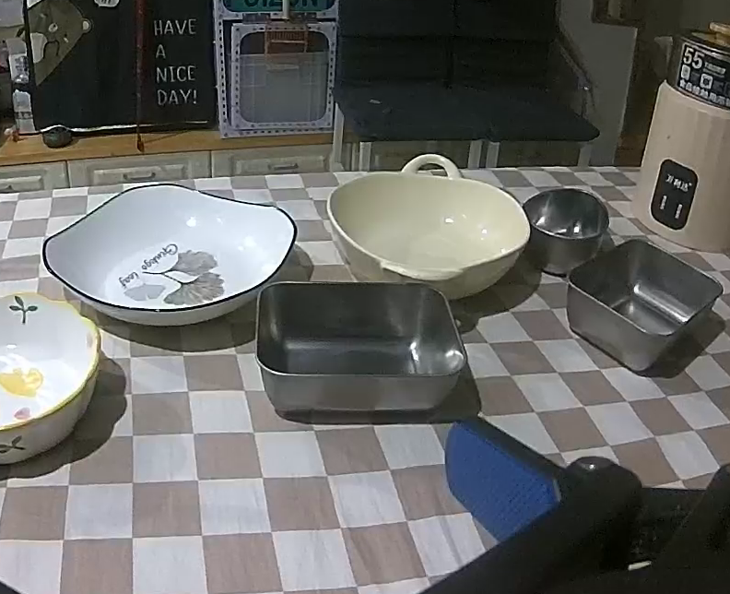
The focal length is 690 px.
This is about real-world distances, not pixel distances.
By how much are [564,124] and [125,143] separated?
1.443 metres

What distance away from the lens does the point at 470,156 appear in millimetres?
2064

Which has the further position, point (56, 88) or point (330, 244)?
point (56, 88)

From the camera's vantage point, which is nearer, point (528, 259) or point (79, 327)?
point (79, 327)

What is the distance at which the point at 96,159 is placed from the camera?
209.8 cm

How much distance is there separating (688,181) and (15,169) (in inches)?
80.47

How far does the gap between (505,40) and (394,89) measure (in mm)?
439

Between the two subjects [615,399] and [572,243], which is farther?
[572,243]

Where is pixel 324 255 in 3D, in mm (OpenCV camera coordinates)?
(-36, -37, 626)

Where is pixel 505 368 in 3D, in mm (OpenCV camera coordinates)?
(107, 54, 512)

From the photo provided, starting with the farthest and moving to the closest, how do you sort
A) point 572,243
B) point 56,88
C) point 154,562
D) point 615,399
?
point 56,88, point 572,243, point 615,399, point 154,562

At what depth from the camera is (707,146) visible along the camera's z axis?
0.646m

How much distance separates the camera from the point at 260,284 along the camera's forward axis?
20.00 inches

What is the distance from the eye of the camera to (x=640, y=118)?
2.808 m

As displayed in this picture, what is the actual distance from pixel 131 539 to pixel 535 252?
43.6 centimetres

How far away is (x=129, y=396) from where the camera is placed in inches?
17.48

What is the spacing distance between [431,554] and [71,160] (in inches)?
81.02

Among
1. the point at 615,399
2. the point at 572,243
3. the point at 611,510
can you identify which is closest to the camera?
the point at 611,510

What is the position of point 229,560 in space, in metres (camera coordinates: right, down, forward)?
(-0.068, 0.143, 0.347)

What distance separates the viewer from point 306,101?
7.289 feet

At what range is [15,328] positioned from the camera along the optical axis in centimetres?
45.2

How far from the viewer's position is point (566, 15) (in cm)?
226.5

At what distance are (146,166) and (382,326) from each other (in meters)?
1.861
